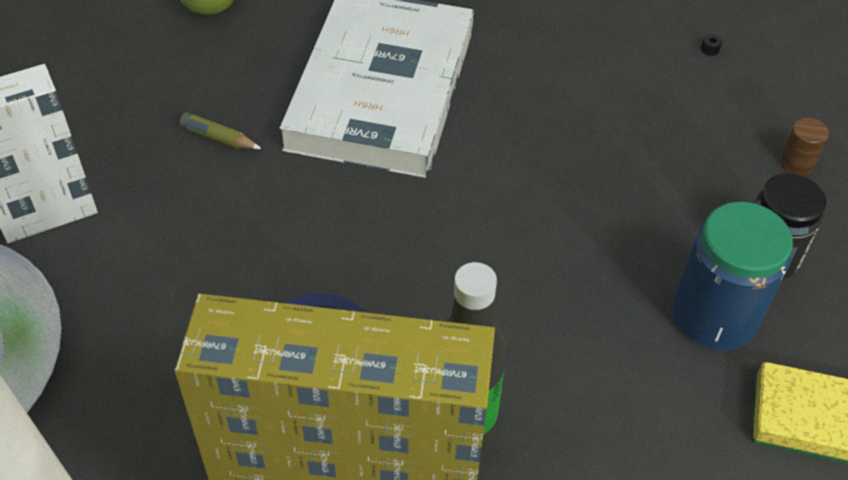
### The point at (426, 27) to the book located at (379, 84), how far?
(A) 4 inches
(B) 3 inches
(A)

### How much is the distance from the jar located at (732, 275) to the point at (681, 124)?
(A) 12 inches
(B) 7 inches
(A)

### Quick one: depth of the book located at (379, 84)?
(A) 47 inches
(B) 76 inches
(A)

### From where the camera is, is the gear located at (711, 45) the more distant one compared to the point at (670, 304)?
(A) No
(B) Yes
(B)

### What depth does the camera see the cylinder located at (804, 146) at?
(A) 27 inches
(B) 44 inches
(B)

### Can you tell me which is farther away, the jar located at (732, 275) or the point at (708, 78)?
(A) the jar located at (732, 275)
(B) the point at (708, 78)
(B)

